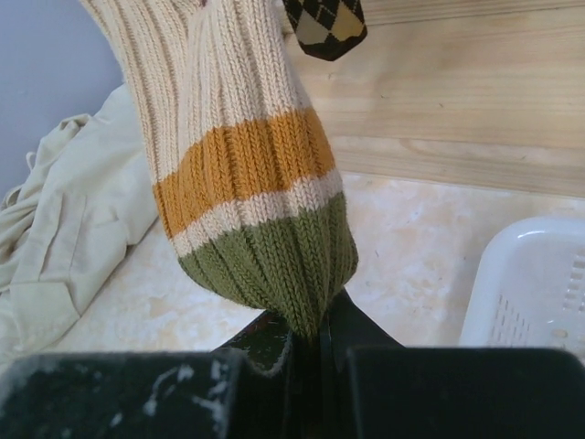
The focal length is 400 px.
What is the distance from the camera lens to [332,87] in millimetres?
507

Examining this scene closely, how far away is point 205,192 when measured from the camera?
97mm

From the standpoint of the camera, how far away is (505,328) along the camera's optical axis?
0.776 feet

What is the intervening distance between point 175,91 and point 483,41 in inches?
16.92

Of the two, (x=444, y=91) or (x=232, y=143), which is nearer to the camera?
(x=232, y=143)

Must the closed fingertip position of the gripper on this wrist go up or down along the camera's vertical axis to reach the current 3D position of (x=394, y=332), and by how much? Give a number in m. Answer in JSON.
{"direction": "down", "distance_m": 0.079}

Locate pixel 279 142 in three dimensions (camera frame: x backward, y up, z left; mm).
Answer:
(-89, 17, 3)

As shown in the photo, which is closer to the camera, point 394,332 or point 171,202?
point 171,202

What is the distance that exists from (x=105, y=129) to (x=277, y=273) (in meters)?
0.640

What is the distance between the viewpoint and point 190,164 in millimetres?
101

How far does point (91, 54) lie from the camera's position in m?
0.762

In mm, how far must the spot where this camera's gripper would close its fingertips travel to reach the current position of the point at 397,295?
231

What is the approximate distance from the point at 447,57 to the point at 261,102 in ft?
1.393

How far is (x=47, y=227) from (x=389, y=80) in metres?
0.493

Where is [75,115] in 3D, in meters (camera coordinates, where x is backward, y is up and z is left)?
(-0.712, 0.178, 0.370)

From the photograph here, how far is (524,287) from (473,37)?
0.318m

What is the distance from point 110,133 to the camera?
2.073ft

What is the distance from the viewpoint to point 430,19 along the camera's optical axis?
18.60 inches

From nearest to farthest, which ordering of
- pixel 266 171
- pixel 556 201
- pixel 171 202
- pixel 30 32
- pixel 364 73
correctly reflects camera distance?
pixel 266 171, pixel 171 202, pixel 556 201, pixel 364 73, pixel 30 32

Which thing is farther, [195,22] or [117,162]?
[117,162]

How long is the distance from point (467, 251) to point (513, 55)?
224 mm

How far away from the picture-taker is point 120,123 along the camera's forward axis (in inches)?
25.91

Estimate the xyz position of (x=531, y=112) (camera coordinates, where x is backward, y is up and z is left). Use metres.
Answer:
(-0.362, 0.104, -0.232)

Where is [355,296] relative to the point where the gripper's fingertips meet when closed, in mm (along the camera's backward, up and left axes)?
(-228, -53, -51)

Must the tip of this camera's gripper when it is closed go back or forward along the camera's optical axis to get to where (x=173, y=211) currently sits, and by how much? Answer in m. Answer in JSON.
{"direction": "back", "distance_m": 0.041}

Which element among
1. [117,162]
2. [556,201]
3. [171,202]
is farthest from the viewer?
[117,162]

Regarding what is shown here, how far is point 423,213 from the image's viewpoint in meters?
0.378
